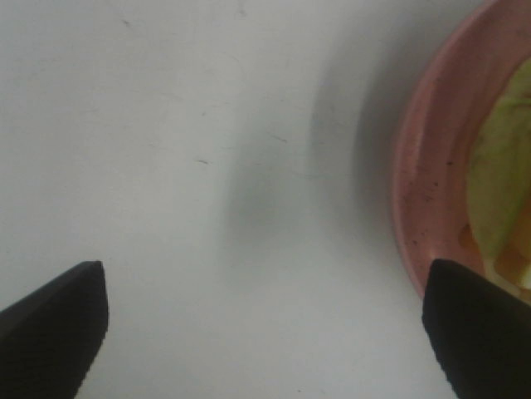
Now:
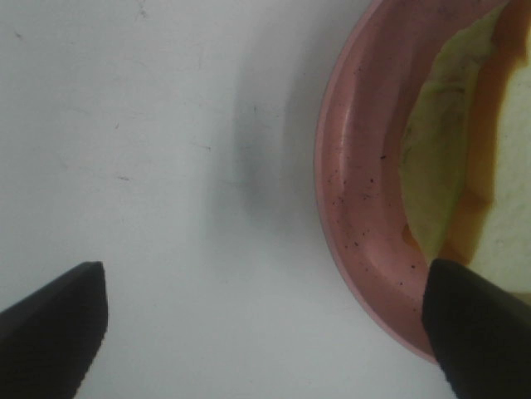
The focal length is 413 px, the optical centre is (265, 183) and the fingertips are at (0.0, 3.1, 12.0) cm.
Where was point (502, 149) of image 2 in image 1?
out of view
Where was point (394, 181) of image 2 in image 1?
[458, 186]
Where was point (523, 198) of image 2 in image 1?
out of view
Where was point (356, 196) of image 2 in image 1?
[419, 197]
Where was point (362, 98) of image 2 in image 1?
[437, 106]
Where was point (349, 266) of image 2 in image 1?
[412, 261]
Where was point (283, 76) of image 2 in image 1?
[362, 81]
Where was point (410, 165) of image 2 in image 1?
[478, 172]
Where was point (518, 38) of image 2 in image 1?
out of view
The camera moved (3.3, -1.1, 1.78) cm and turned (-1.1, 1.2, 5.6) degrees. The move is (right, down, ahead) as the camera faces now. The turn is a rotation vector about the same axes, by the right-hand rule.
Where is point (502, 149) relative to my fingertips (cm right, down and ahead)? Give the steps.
Same point in image 1: out of view, so can't triangulate
Depth by eye: about 16.1 cm
Right of the camera = (x - centre x) * depth / focal length = (502 - 265) * 16.1 / 413 = 9.2 cm
Down from the camera = (y - centre y) * depth / focal length = (149 - 183) * 16.1 / 413 = -1.3 cm
From the fingertips = (right, down, depth) - fingertips = (9.2, -1.3, 16.1) - (0.0, 3.1, 12.0) = (9.2, -4.4, 4.1) cm
If I closed now, would that point be between the fingertips? no
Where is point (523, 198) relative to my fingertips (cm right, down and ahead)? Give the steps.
Same point in image 1: out of view, so can't triangulate
Depth by eye: about 16.5 cm
Right of the camera = (x - centre x) * depth / focal length = (523 - 265) * 16.5 / 413 = 10.3 cm
Down from the camera = (y - centre y) * depth / focal length = (198 - 183) * 16.5 / 413 = 0.6 cm
From the fingertips = (right, down, depth) - fingertips = (10.3, 0.6, 16.5) - (0.0, 3.1, 12.0) = (10.3, -2.5, 4.5) cm
If I closed now, would that point be between the fingertips? no
